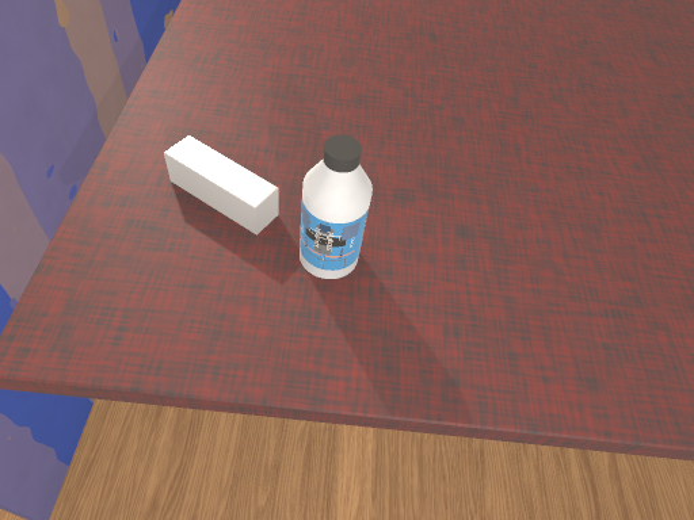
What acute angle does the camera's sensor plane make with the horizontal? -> 37°.
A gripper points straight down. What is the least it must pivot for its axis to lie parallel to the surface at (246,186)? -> 90°.
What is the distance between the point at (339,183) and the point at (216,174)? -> 16.0 cm.
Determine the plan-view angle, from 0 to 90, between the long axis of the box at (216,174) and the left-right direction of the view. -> 34°.
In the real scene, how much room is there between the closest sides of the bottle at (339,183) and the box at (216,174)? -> 4.2 cm.
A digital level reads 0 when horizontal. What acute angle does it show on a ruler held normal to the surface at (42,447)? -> 0°.
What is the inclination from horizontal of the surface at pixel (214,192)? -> 89°.
